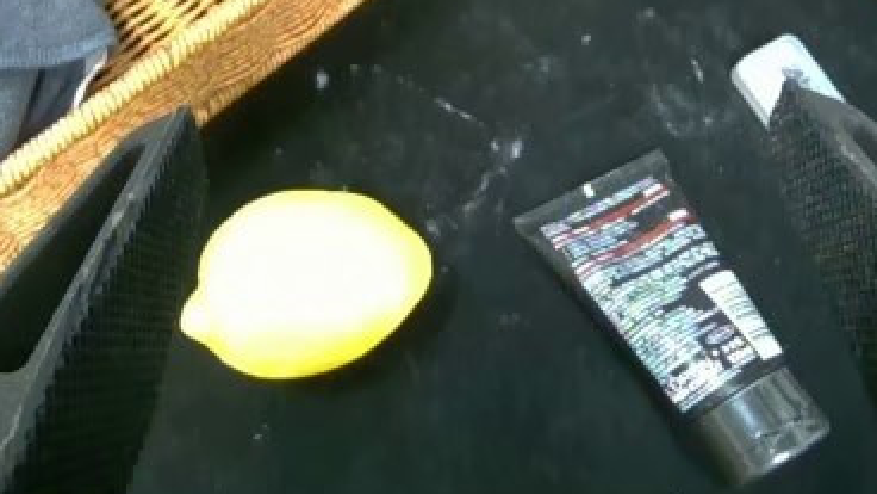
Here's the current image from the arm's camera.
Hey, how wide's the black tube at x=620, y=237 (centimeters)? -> 5.1
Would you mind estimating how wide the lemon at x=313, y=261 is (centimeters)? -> 6.6
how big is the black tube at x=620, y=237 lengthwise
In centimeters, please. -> 12.9
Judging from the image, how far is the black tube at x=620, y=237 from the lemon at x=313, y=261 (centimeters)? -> 13.2
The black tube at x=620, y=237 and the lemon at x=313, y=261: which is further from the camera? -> black tube
